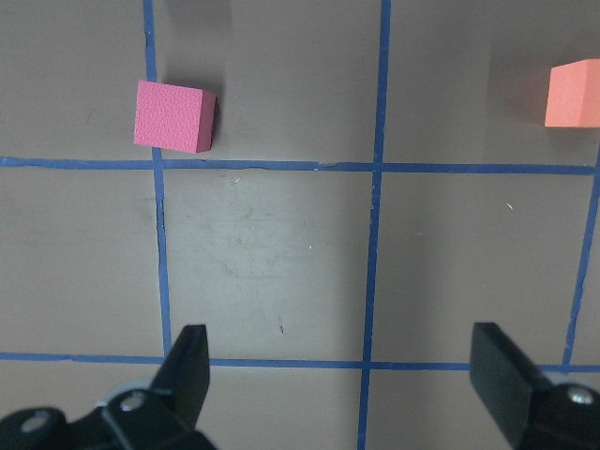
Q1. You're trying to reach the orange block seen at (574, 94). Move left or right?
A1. right

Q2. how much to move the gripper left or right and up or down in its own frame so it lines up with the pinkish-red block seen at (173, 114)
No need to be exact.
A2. 143 mm left, then 86 mm up

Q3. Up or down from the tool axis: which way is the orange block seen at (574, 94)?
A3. up

